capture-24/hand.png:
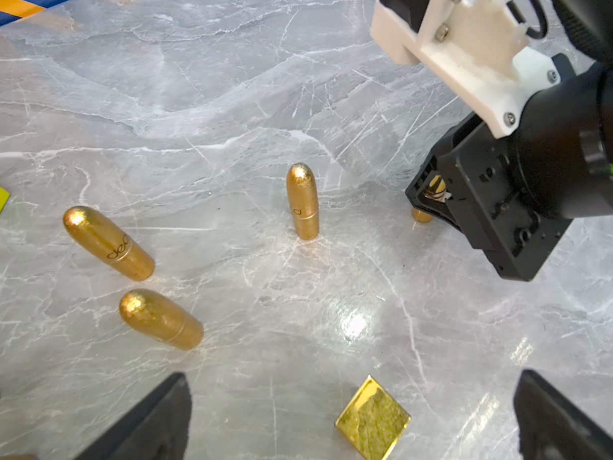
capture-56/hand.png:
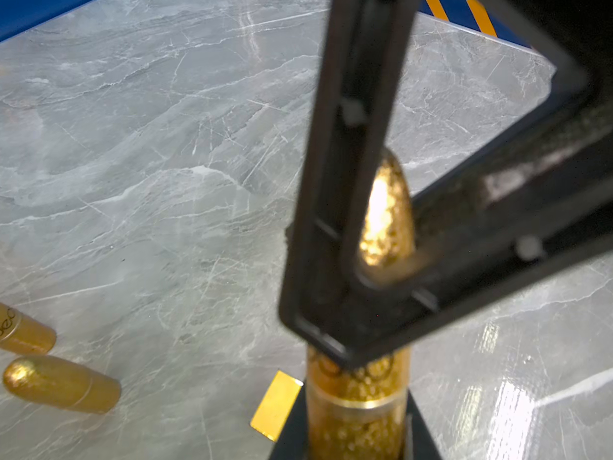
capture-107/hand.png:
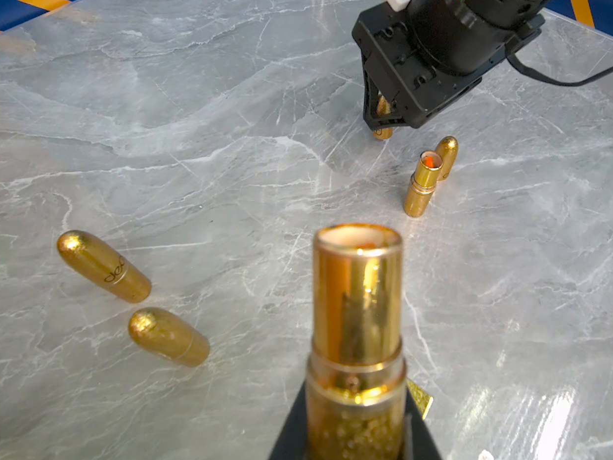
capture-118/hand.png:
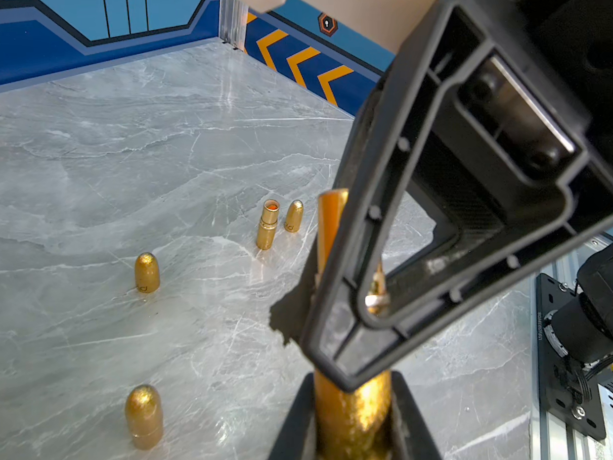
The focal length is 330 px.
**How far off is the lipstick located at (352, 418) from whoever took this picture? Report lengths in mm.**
The lipstick located at (352, 418) sits 76 mm from the camera.

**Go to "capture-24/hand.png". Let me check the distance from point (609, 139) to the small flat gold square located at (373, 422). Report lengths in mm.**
The distance from point (609, 139) to the small flat gold square located at (373, 422) is 133 mm.

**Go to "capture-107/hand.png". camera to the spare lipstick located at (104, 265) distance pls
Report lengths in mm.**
The distance between the lens and the spare lipstick located at (104, 265) is 206 mm.

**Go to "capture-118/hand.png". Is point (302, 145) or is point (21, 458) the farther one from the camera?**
Between point (302, 145) and point (21, 458), the more distant from the lens is point (302, 145).

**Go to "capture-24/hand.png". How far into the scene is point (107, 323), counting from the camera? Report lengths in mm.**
Point (107, 323) lies at roughly 245 mm from the camera.

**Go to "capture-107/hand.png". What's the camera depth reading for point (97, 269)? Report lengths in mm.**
Looking through the camera, point (97, 269) is about 205 mm away.

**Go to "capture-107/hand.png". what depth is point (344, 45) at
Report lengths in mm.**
From where the picture was taken, point (344, 45) is about 359 mm away.

